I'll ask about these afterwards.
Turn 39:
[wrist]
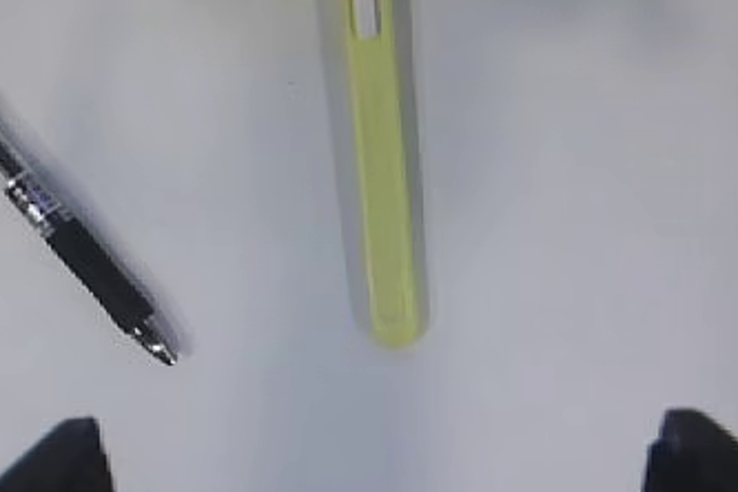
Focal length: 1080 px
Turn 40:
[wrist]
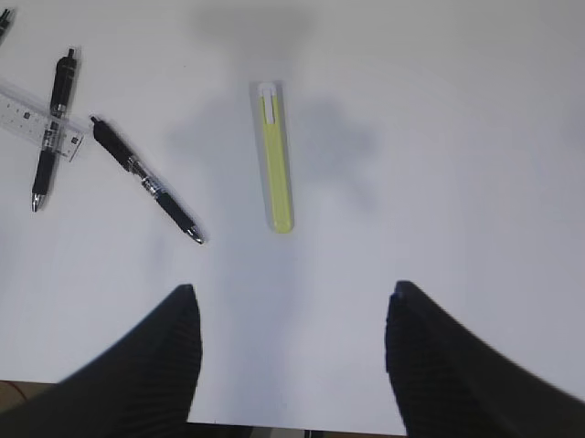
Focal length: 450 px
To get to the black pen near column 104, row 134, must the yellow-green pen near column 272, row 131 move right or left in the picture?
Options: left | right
left
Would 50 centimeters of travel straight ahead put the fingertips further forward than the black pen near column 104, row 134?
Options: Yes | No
Yes
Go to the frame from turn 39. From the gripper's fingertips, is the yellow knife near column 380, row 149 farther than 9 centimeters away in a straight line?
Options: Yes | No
Yes
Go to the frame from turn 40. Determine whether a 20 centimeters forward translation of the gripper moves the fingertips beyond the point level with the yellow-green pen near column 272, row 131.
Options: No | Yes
No
